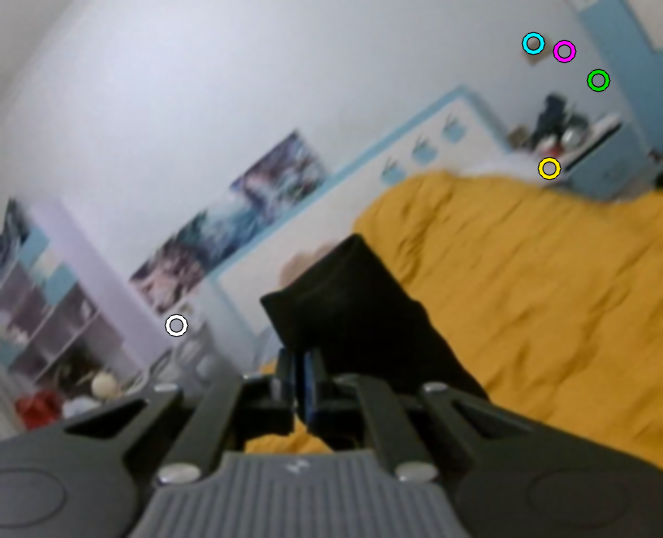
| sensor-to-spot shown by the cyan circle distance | 1.54m |
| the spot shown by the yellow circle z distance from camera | 1.36m |
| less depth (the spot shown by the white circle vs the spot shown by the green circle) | the spot shown by the green circle |
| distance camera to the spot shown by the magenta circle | 1.53m |
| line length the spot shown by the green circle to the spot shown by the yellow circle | 0.78m |
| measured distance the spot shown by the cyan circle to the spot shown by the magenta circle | 0.18m |
